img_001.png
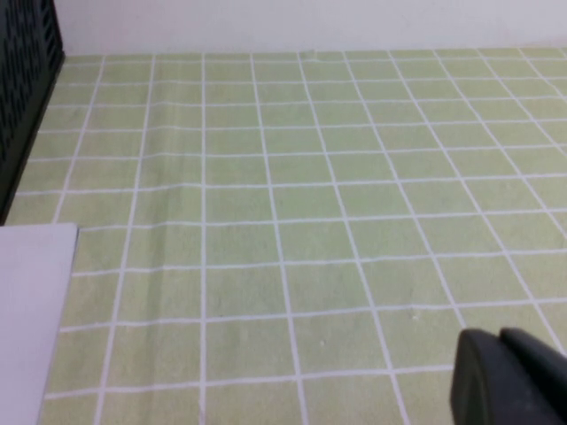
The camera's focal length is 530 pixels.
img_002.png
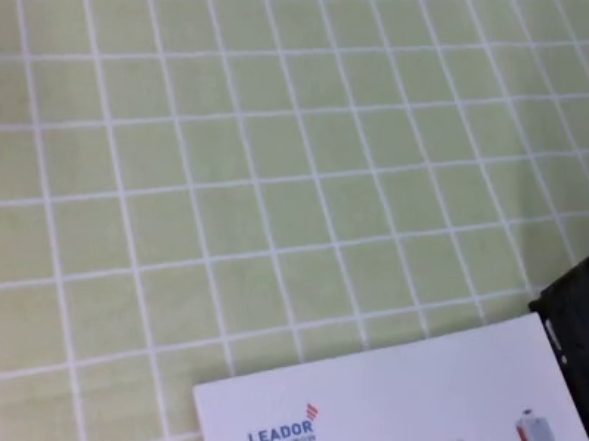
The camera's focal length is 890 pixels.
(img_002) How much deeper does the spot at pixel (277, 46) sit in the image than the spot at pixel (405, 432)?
4.4 inches.

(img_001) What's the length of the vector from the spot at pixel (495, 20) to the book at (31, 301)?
20.0 inches.

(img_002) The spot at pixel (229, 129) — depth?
21.9 inches.

